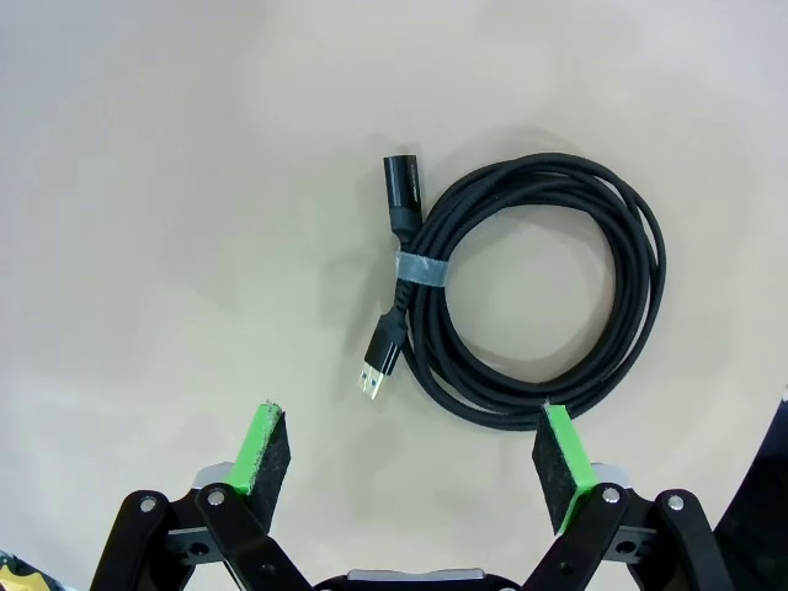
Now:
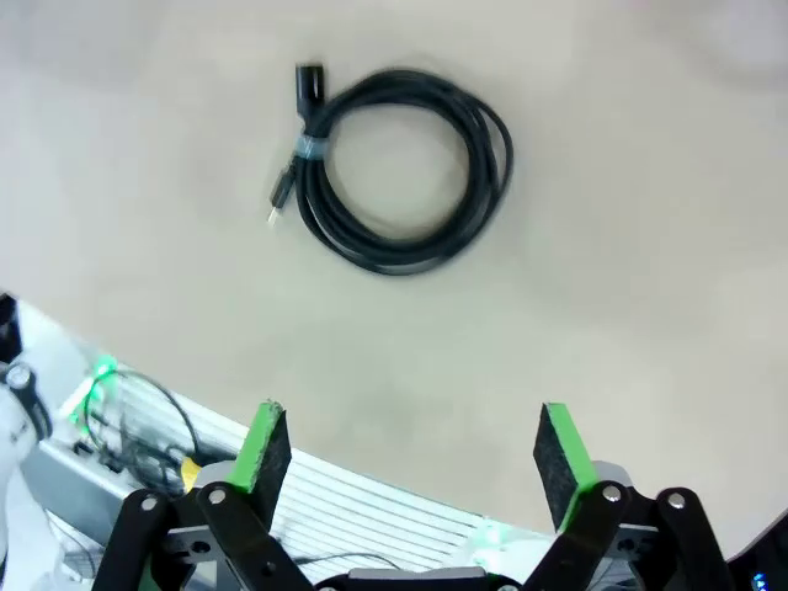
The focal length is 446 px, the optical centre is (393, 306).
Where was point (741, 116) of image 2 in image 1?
[184, 43]
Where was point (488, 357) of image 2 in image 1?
[33, 431]
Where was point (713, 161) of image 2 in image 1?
[150, 122]
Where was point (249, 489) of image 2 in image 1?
on the gripper
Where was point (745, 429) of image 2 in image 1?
[450, 511]
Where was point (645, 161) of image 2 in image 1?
[72, 166]
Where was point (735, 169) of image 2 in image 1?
[187, 115]
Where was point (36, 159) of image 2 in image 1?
out of view
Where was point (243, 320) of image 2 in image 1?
out of view
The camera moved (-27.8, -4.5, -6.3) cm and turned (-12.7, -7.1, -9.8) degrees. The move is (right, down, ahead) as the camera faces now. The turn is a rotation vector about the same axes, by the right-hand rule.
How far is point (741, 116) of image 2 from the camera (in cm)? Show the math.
Match in image 1: (184, 43)
Lens distortion: too large to triangulate
Depth by eye: about 20.4 cm
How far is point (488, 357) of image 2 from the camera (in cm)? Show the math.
Match in image 1: (33, 431)
Lens distortion: too large to triangulate
Depth by eye: about 31.1 cm
